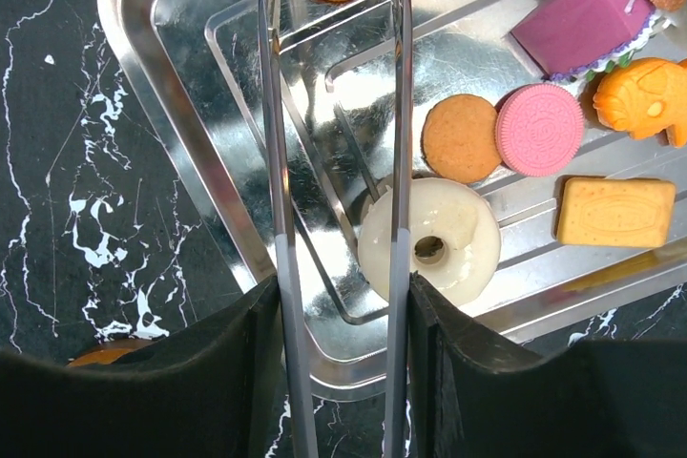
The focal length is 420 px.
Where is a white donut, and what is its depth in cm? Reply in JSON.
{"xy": [450, 215], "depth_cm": 19.0}
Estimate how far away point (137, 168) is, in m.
0.22
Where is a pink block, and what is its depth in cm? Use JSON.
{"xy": [572, 31], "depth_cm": 16.9}
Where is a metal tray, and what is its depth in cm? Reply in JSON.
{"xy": [181, 42], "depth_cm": 20.0}
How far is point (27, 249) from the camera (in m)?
0.23
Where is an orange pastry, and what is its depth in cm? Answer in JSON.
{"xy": [653, 97], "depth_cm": 18.8}
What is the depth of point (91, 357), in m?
0.23
